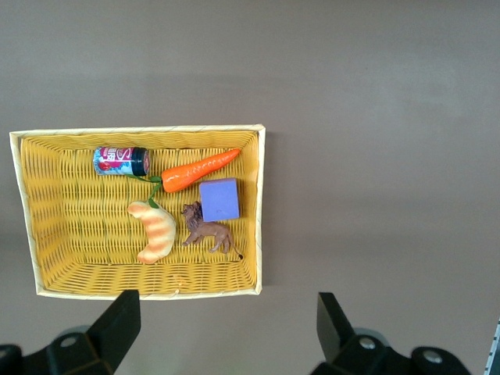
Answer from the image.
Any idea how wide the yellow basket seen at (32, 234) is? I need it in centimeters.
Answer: 38.5
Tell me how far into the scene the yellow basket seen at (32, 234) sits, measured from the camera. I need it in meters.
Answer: 0.497
